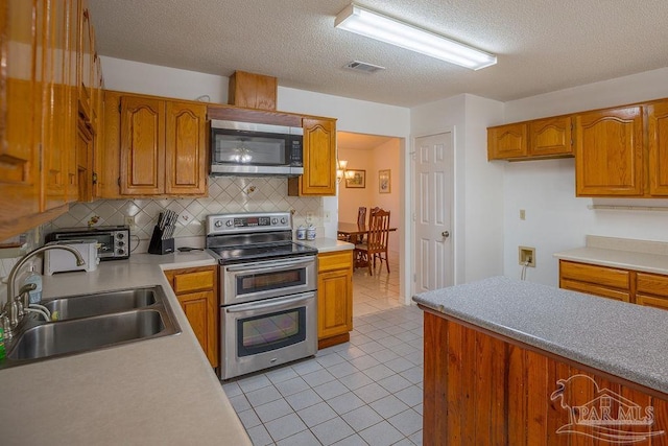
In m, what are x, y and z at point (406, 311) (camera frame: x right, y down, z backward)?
(0.86, 1.06, -4.26)

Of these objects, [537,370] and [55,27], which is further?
[537,370]

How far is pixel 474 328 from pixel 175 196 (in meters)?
2.35

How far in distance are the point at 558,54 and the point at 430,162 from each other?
1.67m

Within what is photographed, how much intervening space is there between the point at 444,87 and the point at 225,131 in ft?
7.16

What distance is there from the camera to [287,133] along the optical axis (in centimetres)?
313

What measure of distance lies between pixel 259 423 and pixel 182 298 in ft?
3.27

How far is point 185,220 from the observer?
3.10 m

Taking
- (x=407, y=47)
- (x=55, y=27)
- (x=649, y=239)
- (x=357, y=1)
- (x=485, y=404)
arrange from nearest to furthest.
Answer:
1. (x=55, y=27)
2. (x=485, y=404)
3. (x=357, y=1)
4. (x=407, y=47)
5. (x=649, y=239)

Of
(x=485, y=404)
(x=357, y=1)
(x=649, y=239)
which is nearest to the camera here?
(x=485, y=404)

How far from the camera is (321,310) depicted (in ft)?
10.5

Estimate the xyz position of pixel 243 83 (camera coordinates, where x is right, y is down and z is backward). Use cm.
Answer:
(-78, -121, -309)

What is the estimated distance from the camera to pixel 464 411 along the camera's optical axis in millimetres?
1523

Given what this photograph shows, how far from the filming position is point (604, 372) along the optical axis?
1107 millimetres

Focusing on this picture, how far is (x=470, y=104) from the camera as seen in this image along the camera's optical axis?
3840mm

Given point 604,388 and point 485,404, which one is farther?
point 485,404

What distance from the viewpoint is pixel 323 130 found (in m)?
3.39

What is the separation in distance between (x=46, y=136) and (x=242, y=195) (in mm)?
2853

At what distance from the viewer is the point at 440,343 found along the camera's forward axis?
165cm

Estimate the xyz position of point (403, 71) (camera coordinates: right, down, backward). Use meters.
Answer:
(0.60, -1.32, -3.12)

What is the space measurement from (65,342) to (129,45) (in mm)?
2161

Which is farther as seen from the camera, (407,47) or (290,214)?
(290,214)

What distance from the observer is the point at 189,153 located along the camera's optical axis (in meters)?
2.82
